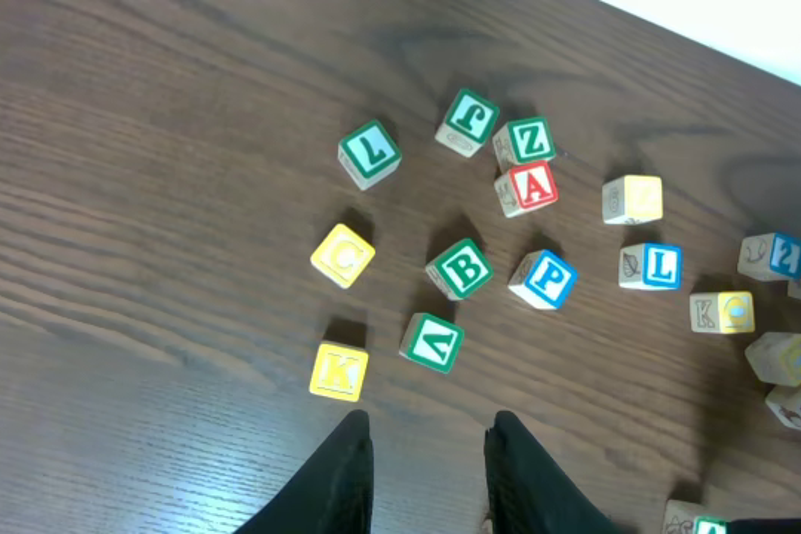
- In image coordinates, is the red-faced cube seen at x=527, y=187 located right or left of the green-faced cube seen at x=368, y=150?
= right
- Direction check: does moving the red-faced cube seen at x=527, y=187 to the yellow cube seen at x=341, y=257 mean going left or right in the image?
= left
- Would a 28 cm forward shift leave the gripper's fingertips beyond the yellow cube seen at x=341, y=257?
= Yes
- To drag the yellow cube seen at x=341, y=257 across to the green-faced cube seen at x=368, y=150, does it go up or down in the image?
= up
